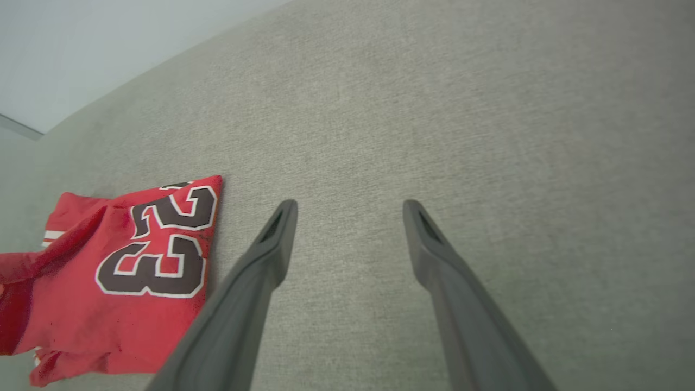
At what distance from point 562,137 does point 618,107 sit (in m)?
0.038

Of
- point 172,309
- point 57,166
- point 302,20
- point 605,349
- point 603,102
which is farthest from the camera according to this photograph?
point 57,166

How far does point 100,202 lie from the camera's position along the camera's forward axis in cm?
26.6

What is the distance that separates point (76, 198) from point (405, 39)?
1.186 ft

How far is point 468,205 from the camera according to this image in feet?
0.520

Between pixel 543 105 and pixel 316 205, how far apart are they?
0.163 m

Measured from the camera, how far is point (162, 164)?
0.889ft

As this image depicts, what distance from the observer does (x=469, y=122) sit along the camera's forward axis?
0.177 m

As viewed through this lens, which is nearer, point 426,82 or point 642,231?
point 642,231

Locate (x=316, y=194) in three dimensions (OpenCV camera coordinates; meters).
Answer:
(-0.021, 0.002, 0.192)

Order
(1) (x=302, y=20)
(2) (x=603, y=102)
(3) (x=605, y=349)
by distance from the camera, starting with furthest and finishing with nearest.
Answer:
(1) (x=302, y=20)
(2) (x=603, y=102)
(3) (x=605, y=349)

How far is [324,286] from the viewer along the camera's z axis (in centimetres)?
17.0

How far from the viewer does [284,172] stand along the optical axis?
20.9 cm

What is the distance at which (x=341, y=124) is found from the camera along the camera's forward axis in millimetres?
210

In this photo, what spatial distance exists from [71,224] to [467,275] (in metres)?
0.358

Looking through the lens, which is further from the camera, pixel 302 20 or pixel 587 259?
pixel 302 20

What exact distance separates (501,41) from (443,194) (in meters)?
0.132

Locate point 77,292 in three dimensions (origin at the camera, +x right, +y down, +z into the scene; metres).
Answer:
(-0.210, 0.079, 0.196)

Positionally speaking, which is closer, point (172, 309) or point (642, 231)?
point (642, 231)

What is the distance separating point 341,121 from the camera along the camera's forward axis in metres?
0.211

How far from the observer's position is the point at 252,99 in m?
0.263

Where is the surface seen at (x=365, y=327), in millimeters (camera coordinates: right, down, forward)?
(12, 80, 156)

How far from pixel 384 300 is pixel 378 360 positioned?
0.033 meters
